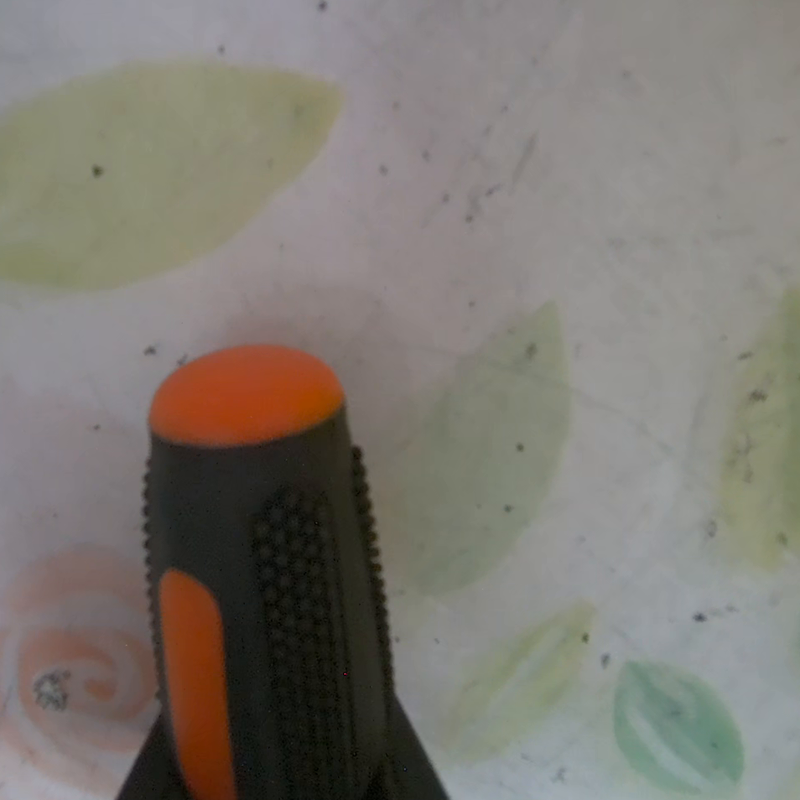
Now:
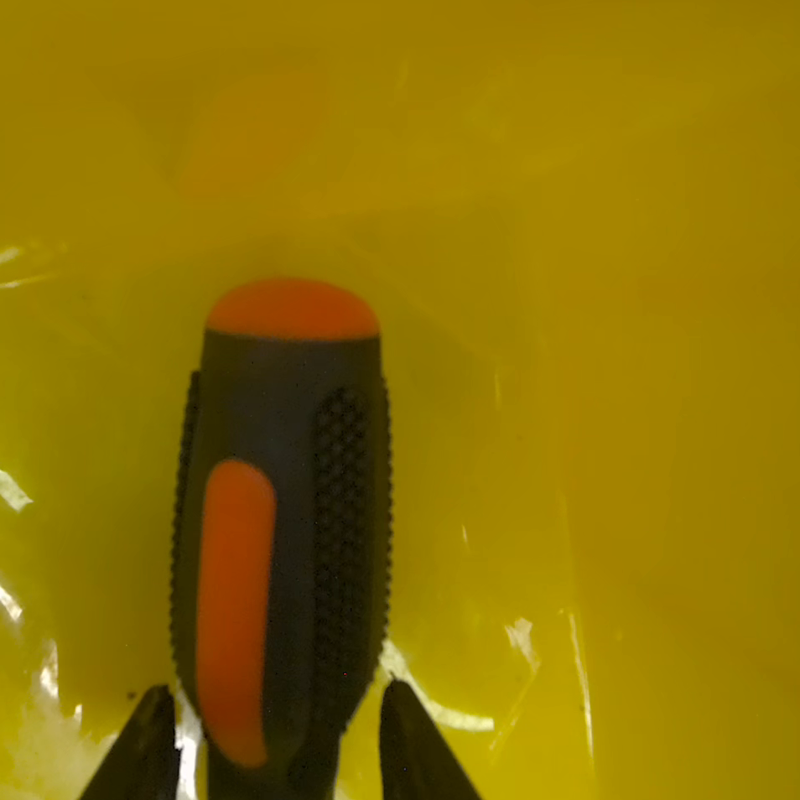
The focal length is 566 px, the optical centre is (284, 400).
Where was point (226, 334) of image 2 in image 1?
moved
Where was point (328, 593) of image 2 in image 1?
moved
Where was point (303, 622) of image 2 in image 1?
moved
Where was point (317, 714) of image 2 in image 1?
moved
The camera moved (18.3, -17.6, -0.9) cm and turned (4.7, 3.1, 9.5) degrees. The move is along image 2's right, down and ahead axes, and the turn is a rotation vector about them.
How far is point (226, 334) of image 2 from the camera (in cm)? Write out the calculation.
Match in image 1: it moved, so can't triangulate
Depth ≈ 7.1 cm
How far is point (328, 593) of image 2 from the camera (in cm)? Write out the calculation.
Match in image 1: it moved, so can't triangulate
Depth ≈ 7.3 cm
